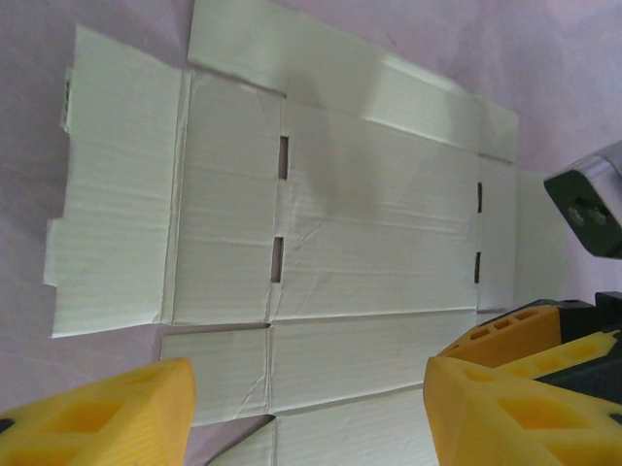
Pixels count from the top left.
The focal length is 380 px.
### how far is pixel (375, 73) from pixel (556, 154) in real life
about 19.7 centimetres

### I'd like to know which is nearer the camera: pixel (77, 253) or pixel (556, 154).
pixel (77, 253)

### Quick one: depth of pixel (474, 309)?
about 24.3 centimetres

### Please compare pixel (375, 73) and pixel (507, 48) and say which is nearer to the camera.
pixel (375, 73)

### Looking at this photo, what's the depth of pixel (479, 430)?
about 6.5 centimetres

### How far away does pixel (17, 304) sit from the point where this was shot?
about 11.9 centimetres

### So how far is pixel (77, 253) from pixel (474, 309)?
about 22.2 centimetres

